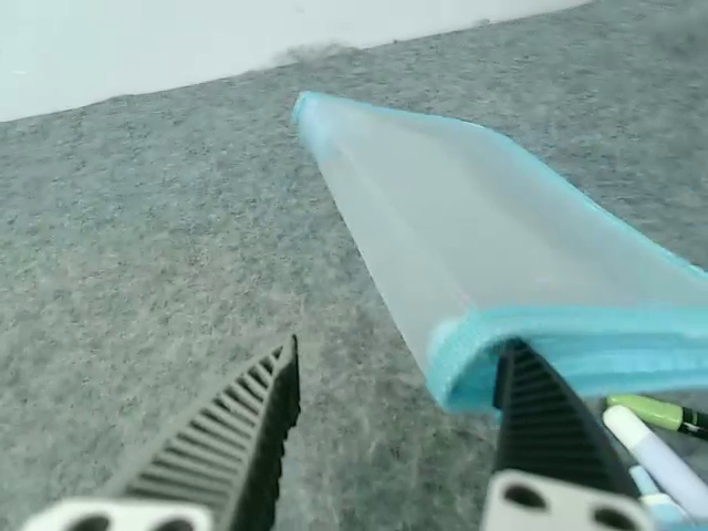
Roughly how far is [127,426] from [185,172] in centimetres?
17.9

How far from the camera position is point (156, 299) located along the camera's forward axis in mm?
268

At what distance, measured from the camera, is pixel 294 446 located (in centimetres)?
20.9

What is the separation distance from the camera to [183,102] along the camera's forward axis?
15.58 inches

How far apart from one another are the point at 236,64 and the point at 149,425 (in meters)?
0.301

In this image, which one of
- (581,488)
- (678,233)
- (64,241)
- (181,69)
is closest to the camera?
(581,488)

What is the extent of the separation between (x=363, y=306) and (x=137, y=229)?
0.502 feet

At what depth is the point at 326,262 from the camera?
274 millimetres

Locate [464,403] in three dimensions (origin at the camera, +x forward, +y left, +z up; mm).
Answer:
(128, -28, -35)

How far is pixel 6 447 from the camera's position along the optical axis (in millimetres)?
220

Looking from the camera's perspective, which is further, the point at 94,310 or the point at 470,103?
the point at 470,103

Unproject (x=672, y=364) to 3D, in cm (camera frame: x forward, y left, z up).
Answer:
(13.8, -8.8, -2.7)

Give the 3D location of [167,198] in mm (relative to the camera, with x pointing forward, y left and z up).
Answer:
(322, 119, 44)

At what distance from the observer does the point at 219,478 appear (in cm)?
8.1

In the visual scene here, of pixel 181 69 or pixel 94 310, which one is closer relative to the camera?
pixel 94 310

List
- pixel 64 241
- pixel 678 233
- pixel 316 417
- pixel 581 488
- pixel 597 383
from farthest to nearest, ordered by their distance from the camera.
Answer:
1. pixel 64 241
2. pixel 678 233
3. pixel 316 417
4. pixel 597 383
5. pixel 581 488

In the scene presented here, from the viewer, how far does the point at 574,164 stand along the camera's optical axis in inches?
12.07

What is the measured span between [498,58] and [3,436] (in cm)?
39.9

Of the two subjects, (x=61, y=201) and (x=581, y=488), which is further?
(x=61, y=201)

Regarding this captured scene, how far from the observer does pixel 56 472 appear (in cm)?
21.0

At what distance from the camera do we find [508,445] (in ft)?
0.270

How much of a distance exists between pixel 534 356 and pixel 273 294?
17.3 cm

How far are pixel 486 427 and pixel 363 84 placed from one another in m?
0.279
